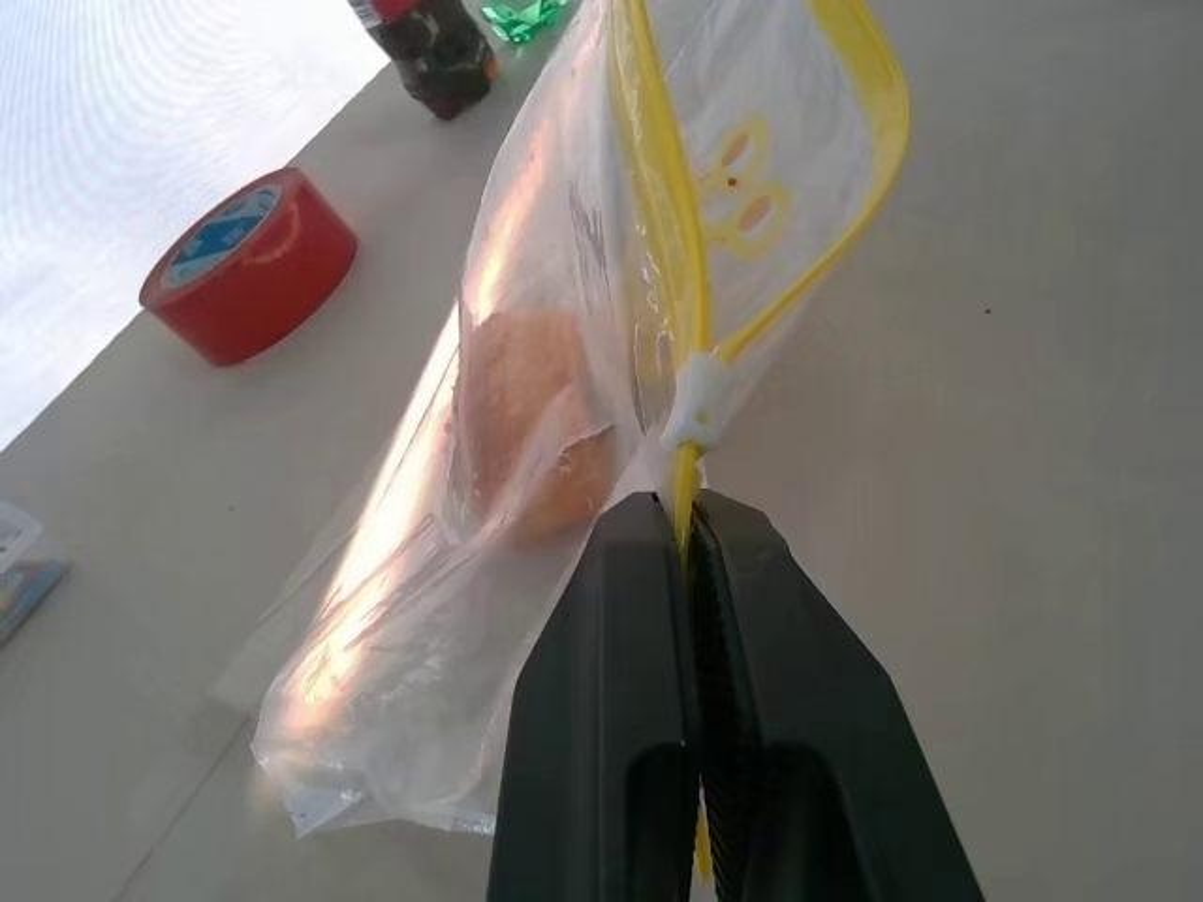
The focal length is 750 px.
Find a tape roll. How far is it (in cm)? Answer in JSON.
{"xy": [265, 258], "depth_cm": 39.1}
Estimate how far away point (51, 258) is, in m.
0.63
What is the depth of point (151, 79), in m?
0.66
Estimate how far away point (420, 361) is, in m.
0.32
